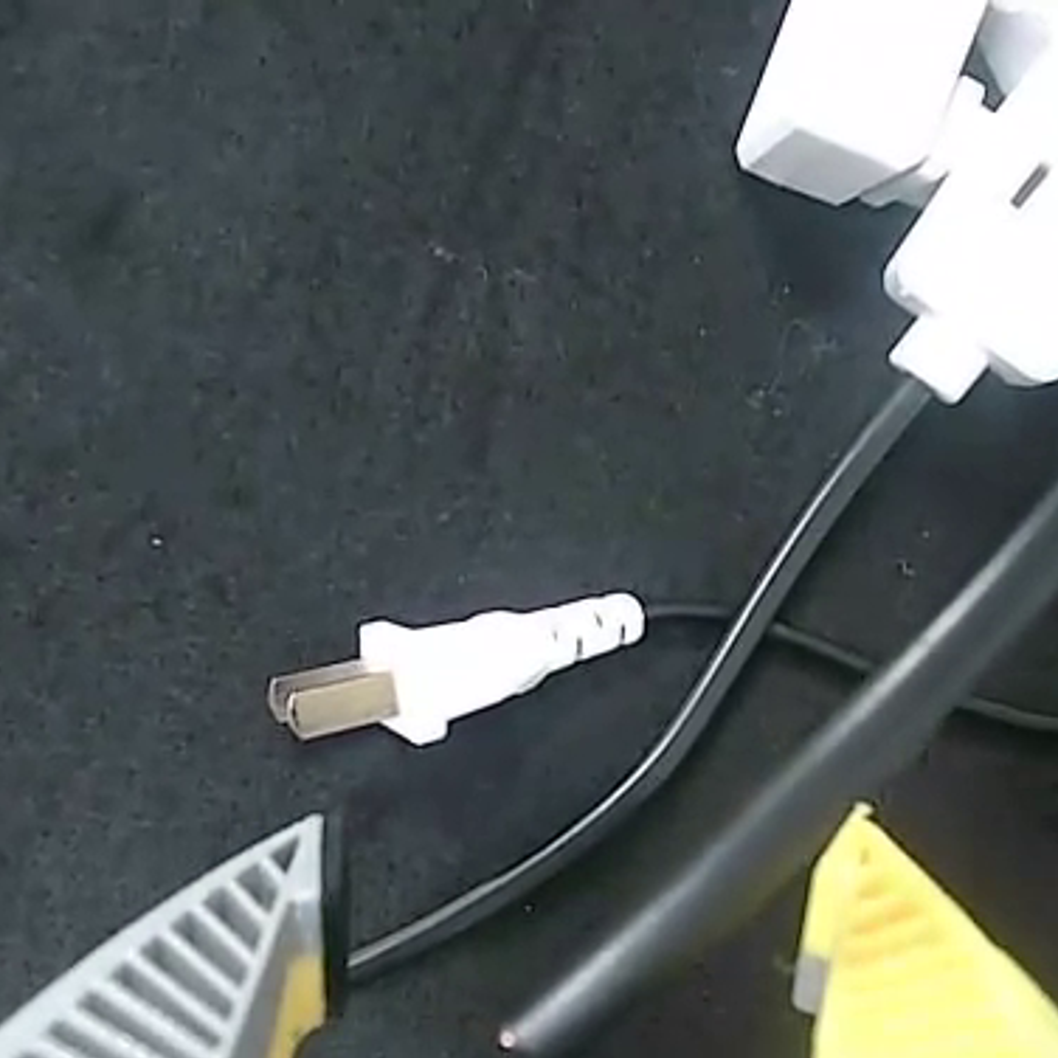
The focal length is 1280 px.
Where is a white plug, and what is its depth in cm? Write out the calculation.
Position in the image: (412, 682)
Endpoints: (268, 697), (578, 662)
Span in the image = √((578 - 268)² + (697 - 662)²) = 312 px
True span ≈ 4.5 cm
Depth = focal length × true span / span in the image = 1280 × 4.5 / 312 = 18.5 cm
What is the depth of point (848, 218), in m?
0.201
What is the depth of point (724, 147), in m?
0.203
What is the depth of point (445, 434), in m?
0.192
